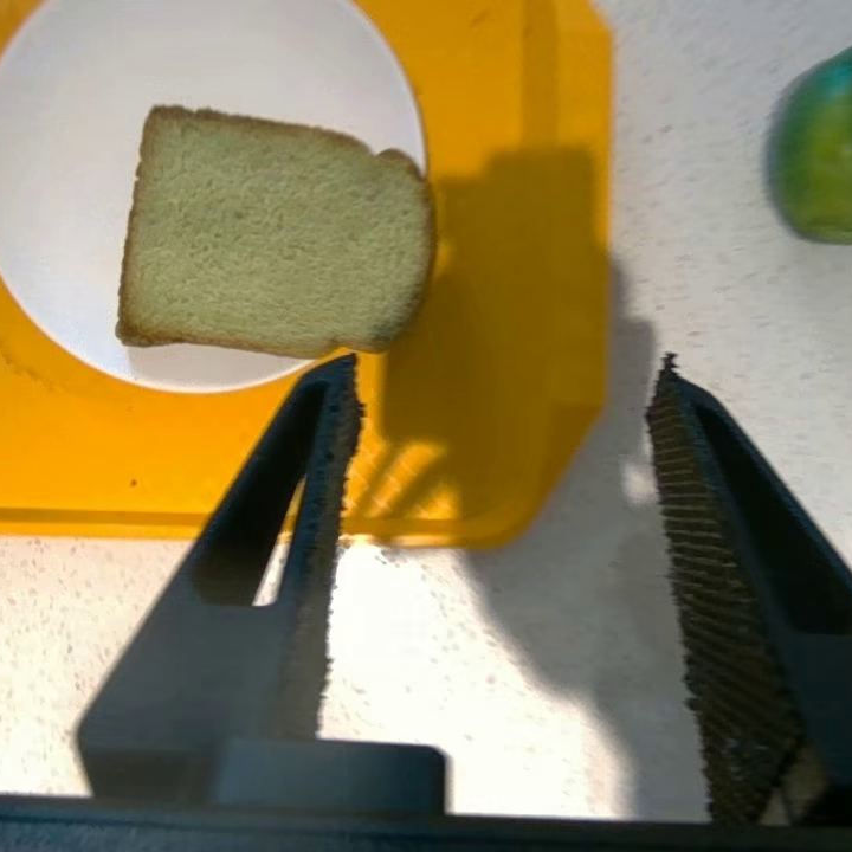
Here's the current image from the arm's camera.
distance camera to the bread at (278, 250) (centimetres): 33.1
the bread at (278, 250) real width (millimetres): 134
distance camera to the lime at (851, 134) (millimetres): 317
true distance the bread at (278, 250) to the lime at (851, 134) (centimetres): 24.7
